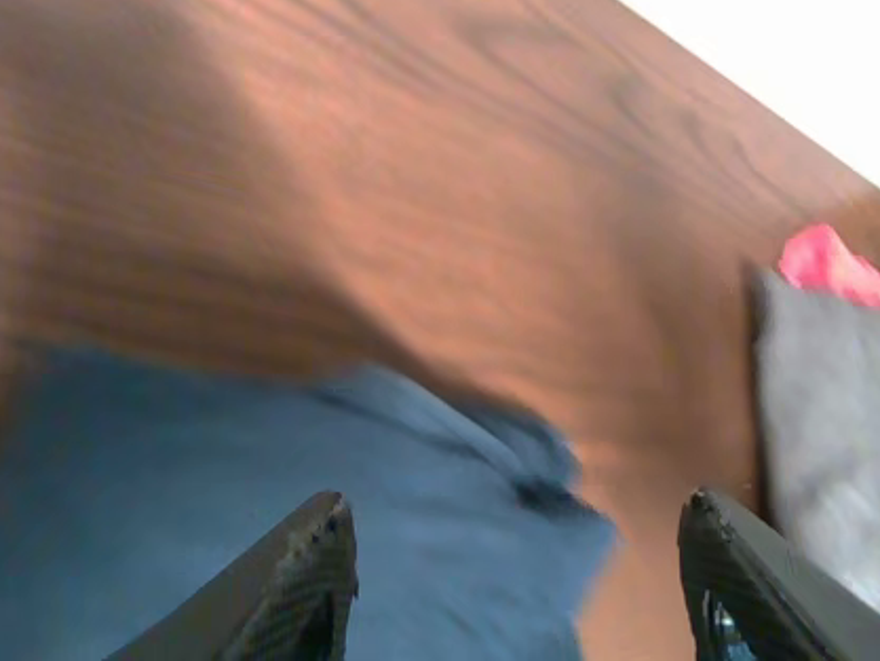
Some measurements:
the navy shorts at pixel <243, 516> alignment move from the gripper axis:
9.8 cm to the left; 11.0 cm down
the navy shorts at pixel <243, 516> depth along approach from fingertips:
11.1 cm
